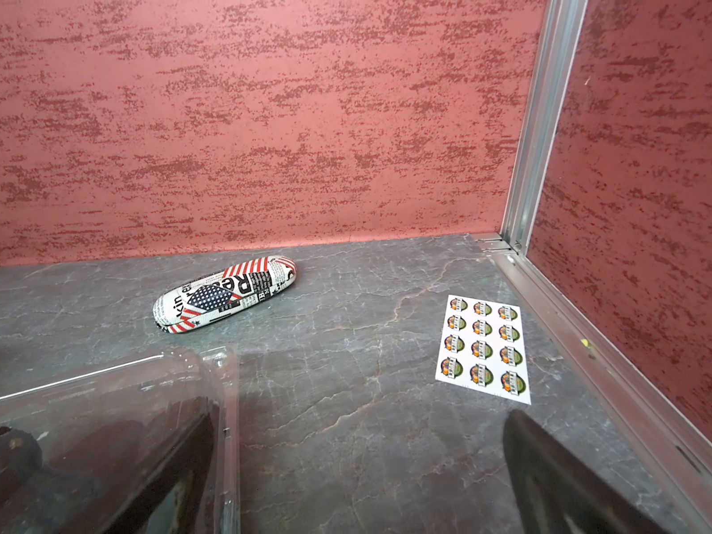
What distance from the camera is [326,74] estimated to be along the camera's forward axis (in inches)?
15.50

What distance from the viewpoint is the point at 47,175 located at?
439mm

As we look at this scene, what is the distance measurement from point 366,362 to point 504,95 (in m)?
0.39

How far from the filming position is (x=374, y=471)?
0.21m

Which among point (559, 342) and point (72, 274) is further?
point (72, 274)

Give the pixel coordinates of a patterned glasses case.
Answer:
(224, 295)

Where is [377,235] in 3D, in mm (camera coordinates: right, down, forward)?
(37, -52, 516)

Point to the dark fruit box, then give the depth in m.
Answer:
(83,439), 0.237 m

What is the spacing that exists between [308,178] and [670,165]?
406mm

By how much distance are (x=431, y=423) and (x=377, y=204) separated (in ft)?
1.08

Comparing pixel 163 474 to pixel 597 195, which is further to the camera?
pixel 597 195

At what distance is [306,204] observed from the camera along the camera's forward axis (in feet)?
1.58

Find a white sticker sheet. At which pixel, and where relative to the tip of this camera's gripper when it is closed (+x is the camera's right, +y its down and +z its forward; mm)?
(483, 349), offset (122, 25, 195)

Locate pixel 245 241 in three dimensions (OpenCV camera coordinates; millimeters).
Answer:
(-189, -41, 511)

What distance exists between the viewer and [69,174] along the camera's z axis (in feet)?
1.45

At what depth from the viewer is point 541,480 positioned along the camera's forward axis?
3.11 inches

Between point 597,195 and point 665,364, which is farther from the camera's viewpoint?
point 597,195

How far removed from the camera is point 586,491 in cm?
6.4

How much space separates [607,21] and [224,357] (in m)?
0.53

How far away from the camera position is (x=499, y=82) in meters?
0.41
